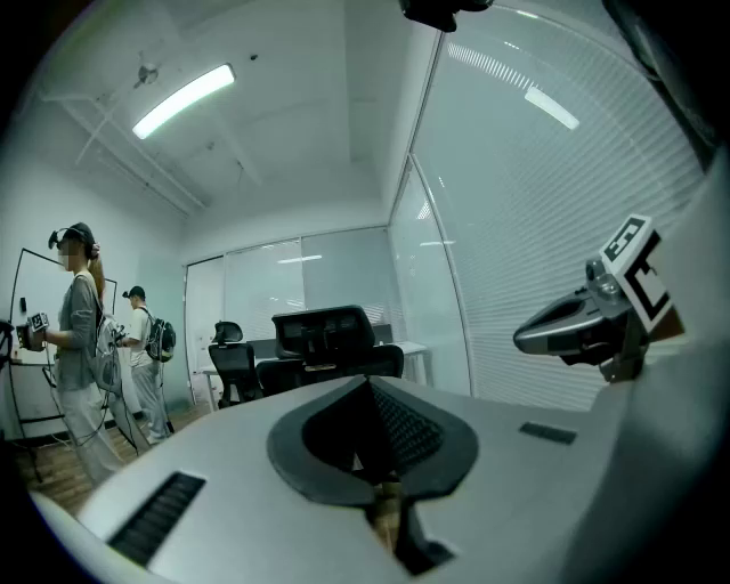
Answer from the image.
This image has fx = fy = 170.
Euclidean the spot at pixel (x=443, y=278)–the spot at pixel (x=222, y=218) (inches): 135.0
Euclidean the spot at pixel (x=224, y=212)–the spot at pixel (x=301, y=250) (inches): 69.9
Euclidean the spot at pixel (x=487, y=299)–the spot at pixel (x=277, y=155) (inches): 127.1
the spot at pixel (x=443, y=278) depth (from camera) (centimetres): 116.0
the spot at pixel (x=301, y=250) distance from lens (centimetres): 228.4
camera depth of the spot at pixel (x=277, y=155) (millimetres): 2103
